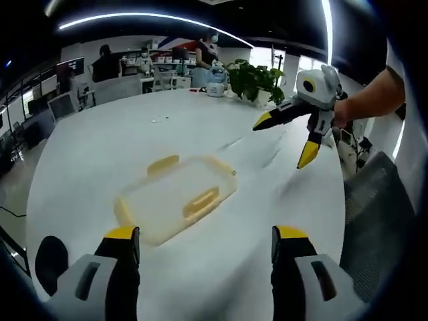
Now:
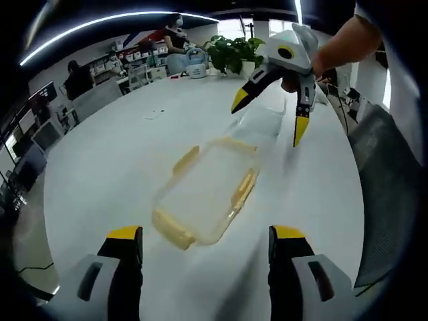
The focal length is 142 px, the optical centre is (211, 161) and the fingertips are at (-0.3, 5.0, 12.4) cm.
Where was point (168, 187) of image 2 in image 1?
[141, 184]
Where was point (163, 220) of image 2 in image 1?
[121, 207]
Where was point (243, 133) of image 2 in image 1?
[229, 157]
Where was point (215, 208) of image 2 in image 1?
[171, 216]
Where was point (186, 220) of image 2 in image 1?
[140, 216]
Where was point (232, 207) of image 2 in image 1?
[183, 218]
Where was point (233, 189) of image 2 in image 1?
[187, 201]
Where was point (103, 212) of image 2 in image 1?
[80, 188]
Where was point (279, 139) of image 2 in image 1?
[265, 170]
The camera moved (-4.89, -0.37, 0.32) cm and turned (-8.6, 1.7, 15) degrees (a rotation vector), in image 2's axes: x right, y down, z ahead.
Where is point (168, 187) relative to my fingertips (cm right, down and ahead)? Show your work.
In image 1: (141, 184)
Lens distortion: too large to triangulate
Depth ≈ 21.3 cm
Right of the camera ≈ -6.7 cm
Down from the camera ≈ 4.0 cm
From the fingertips = (right, down, depth) - fingertips = (-6.7, 4.0, 21.3) - (-0.3, 5.0, 12.4) = (-6.4, -1.0, 8.9) cm
If I closed now, would that point be between the fingertips? no
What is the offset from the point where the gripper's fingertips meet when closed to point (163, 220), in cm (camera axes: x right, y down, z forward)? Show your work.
In image 1: (121, 207)
Lens distortion: too large to triangulate
Depth ≈ 16.8 cm
Right of the camera ≈ -6.3 cm
Down from the camera ≈ 7.7 cm
From the fingertips = (right, down, depth) - fingertips = (-6.3, 7.7, 16.8) - (-0.3, 5.0, 12.4) = (-6.0, 2.7, 4.4) cm
If I closed now, would that point be between the fingertips? no
